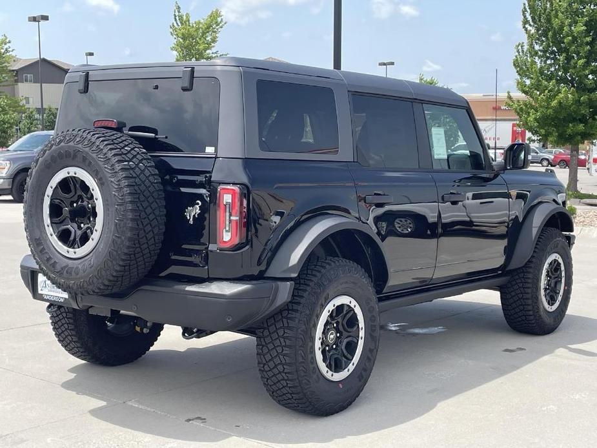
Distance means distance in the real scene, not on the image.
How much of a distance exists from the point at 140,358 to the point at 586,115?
16215mm

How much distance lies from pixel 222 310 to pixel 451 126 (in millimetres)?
2787

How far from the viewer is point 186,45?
41.2 m

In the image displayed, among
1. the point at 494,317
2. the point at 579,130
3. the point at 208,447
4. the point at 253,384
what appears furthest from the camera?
the point at 579,130

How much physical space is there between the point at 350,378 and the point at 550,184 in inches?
123

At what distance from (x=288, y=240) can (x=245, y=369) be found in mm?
1520

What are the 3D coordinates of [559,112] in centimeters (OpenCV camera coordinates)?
(612, -261, 1953)

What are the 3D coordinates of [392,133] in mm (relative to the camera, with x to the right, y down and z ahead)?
(631, -607, 5617)

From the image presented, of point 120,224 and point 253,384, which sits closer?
point 120,224

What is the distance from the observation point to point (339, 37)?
1203 centimetres

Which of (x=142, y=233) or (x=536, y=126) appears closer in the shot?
(x=142, y=233)

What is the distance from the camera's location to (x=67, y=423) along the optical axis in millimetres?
4523

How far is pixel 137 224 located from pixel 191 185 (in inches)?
14.6

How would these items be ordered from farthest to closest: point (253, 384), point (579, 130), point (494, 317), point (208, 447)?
point (579, 130) > point (494, 317) > point (253, 384) > point (208, 447)

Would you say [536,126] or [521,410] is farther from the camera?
[536,126]

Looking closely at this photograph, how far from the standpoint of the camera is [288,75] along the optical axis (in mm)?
4902

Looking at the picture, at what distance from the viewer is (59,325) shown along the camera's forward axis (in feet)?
18.0

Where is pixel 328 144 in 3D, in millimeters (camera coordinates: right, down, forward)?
(180, -479, 5055)

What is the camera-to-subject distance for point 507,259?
652cm

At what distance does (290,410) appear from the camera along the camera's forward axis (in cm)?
482

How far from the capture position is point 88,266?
14.1 feet

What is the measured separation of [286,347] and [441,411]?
1039 mm

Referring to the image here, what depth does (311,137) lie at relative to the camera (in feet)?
16.3
